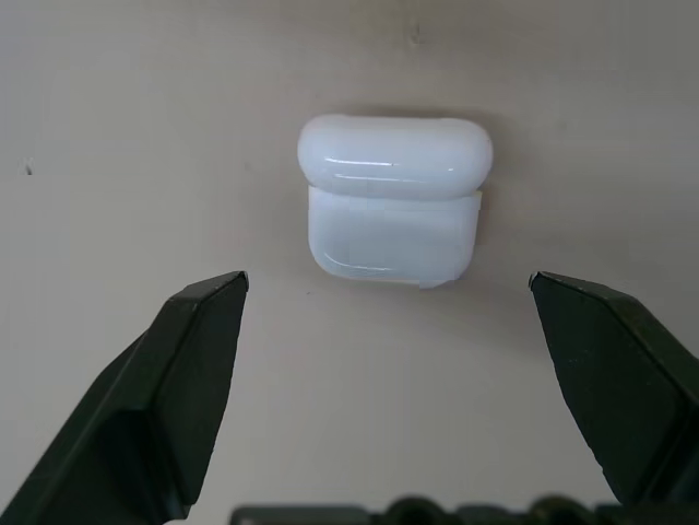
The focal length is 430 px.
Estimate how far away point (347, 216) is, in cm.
11.4
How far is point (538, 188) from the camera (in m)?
0.118
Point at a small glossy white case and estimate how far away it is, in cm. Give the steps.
Pixel: (392, 199)
Endpoints: (309, 199), (480, 204)
Size in the image = √((480 − 309)² + (204 − 199)²) = 171 px
Physical size ≈ 4.5 cm
Distance from the camera = focal length × physical size ÷ size in the image = 430 × 4.5 ÷ 171 = 11.3 cm
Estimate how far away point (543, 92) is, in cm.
11.1
